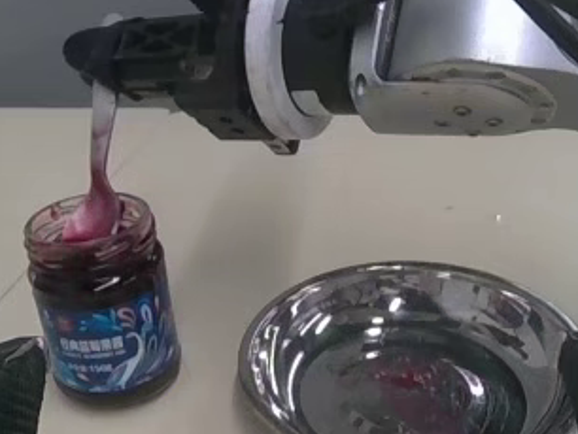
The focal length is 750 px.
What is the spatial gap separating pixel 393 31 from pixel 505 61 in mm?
37

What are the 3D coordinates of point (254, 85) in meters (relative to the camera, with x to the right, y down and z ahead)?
(-0.012, -0.044, 0.259)

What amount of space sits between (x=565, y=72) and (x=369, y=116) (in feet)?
0.210

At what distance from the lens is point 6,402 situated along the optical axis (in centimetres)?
8.2

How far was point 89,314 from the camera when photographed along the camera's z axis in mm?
286

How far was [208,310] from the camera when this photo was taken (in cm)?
37.4

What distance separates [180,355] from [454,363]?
121 millimetres

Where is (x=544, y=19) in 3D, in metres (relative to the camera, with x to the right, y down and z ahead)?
(0.068, -0.052, 0.208)

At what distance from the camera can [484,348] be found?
32.4 cm

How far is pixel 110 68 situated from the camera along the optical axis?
296 millimetres

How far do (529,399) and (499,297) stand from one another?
0.049 metres

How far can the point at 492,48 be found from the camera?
0.219m

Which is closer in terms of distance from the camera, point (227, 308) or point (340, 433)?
point (340, 433)

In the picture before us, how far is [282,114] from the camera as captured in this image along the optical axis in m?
0.265

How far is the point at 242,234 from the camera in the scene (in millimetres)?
445

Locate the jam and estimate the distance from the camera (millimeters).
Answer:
[97, 297], 284 millimeters

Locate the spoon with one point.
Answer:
(97, 159)

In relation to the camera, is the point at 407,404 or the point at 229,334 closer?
the point at 407,404

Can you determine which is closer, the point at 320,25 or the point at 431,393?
the point at 320,25
